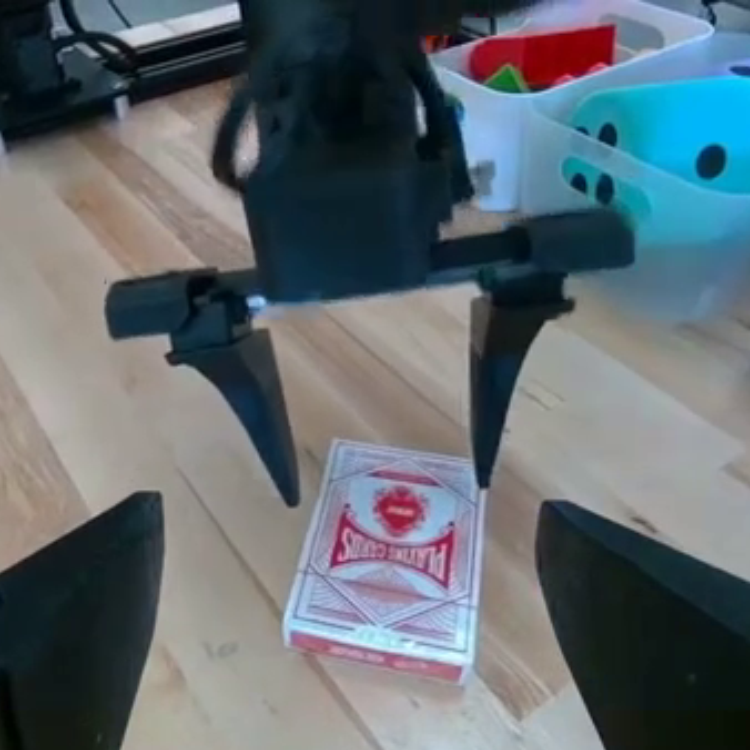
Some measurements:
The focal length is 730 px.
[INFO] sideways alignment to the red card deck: 2.5 cm to the right
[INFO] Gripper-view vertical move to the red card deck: Down
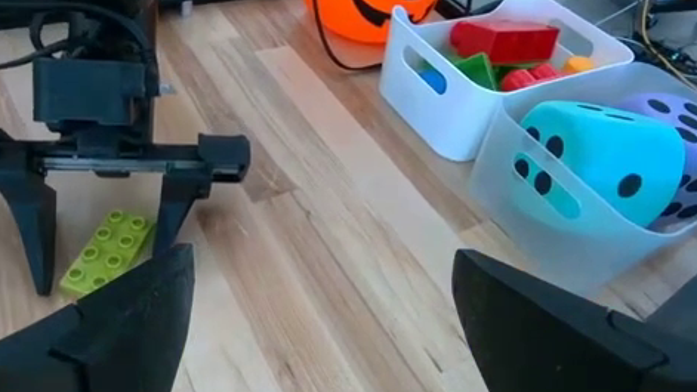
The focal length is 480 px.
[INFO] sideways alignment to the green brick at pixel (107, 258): 11.9 cm to the left
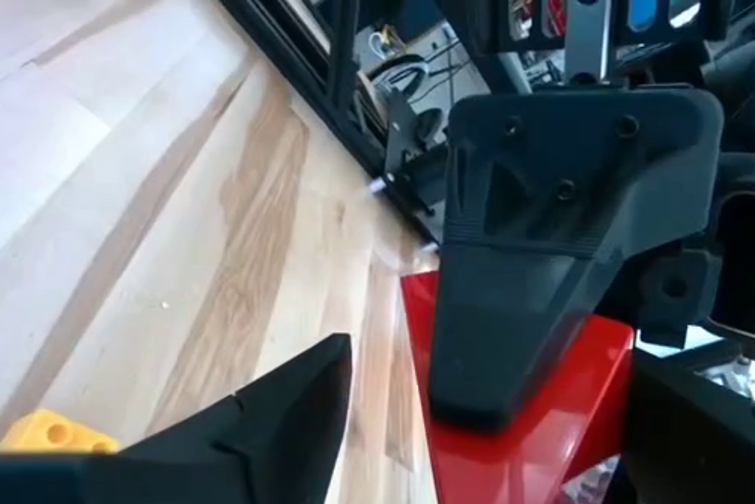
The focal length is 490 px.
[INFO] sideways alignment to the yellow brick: 14.5 cm to the left
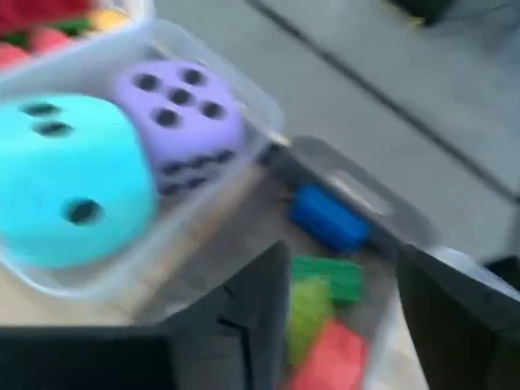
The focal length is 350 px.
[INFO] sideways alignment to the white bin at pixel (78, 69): 17.4 cm to the left
